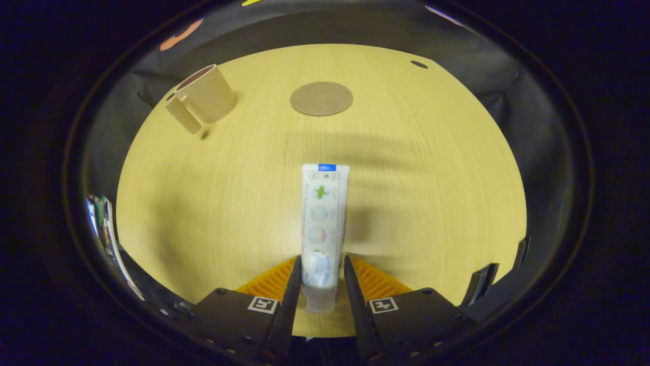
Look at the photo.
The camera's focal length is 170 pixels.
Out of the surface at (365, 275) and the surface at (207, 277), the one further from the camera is the surface at (207, 277).
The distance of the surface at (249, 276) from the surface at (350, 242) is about 0.119 metres.
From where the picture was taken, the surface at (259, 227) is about 0.160 metres away.
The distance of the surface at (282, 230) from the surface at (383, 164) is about 0.134 metres.
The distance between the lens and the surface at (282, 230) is 0.159 metres.
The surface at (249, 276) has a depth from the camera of 0.146 metres.
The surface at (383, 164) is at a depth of 0.175 metres.
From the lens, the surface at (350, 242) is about 0.155 metres away.
